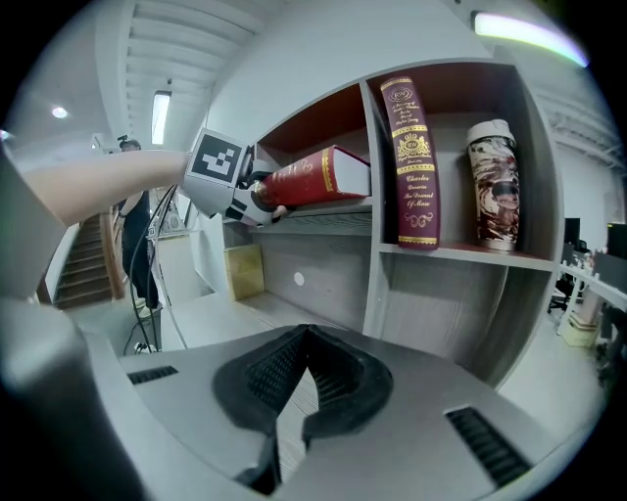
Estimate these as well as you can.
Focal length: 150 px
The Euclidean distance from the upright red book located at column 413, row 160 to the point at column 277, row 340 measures 20 centimeters.
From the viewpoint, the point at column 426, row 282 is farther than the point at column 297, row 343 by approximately 17 centimeters.
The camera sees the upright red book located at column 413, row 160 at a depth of 12 centimeters.
